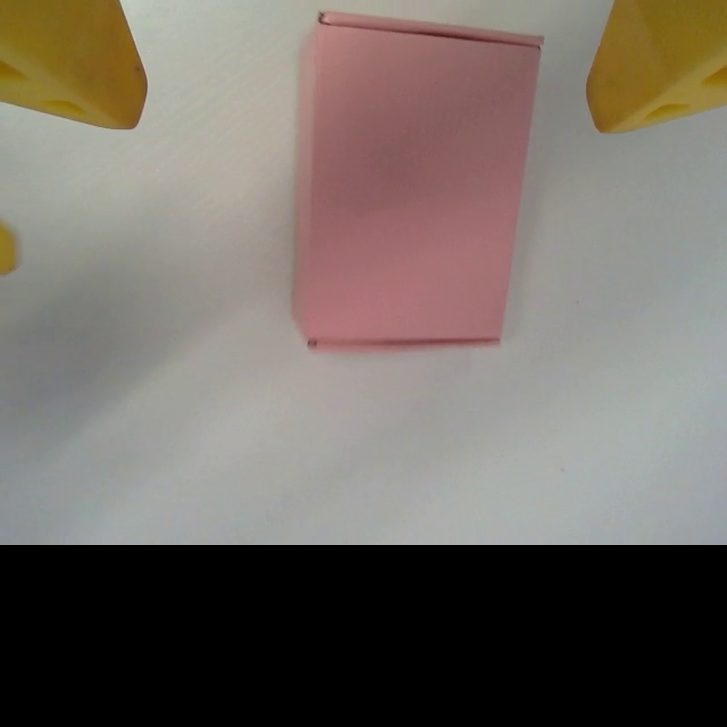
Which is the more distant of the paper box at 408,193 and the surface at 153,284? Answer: the surface at 153,284
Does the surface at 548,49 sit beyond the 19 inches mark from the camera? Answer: no
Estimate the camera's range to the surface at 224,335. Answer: 9.9 inches
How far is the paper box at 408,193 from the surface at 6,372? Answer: 9.3 inches
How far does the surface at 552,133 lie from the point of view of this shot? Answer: 9.7 inches
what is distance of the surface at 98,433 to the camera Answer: 10.1 inches
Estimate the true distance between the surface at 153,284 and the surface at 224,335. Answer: 1.8 inches
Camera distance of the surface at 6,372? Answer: 9.5 inches
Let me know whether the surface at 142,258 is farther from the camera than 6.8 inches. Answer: yes
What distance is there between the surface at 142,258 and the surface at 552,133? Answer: 9.2 inches
